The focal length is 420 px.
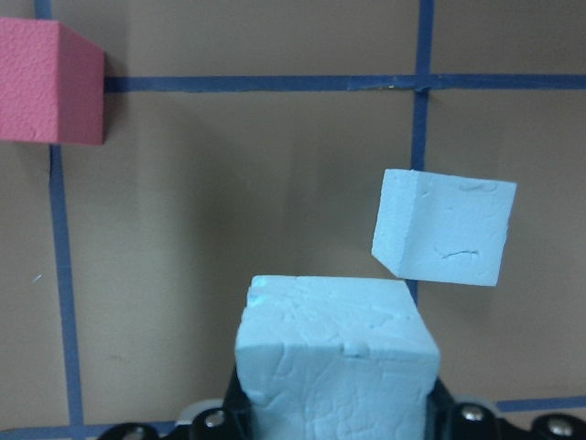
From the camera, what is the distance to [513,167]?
0.295 m

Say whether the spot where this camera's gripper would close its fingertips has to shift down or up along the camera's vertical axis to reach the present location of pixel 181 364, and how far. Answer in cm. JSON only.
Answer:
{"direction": "down", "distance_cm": 4.4}

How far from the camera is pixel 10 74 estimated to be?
0.701 ft

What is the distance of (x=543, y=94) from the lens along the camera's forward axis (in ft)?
0.950

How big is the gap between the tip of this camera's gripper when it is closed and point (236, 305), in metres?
0.148

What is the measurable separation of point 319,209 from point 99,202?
5.79 inches

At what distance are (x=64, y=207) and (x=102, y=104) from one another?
0.073 m

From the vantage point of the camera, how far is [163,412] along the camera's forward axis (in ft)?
1.002

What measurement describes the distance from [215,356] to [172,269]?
7.0cm

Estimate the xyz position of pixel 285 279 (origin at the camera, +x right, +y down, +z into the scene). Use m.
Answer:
(-0.004, 0.021, 0.155)

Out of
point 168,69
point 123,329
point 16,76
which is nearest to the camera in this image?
point 16,76

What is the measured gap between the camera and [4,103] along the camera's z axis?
21.6 centimetres

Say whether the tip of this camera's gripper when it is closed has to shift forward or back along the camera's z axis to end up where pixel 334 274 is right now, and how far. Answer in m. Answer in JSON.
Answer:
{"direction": "forward", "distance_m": 0.139}

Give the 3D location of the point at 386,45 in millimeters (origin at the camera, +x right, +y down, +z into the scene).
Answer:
(60, -116, 279)

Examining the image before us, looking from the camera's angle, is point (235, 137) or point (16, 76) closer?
point (16, 76)

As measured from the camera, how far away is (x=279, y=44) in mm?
276

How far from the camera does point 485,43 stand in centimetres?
28.3

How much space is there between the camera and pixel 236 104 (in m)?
0.279

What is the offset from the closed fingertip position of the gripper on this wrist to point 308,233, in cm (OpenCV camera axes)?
(-0.4, -4.9, 13.3)

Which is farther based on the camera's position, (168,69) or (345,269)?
(345,269)

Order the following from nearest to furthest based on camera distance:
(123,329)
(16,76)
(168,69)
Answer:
(16,76) → (168,69) → (123,329)

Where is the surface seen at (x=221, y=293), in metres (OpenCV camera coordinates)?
(-0.052, 0.050, 0.296)

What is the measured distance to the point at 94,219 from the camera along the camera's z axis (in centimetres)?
28.4

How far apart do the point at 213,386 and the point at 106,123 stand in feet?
0.640

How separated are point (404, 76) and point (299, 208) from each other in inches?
4.41

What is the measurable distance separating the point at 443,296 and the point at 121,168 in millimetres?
240

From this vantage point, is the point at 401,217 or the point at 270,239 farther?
the point at 270,239
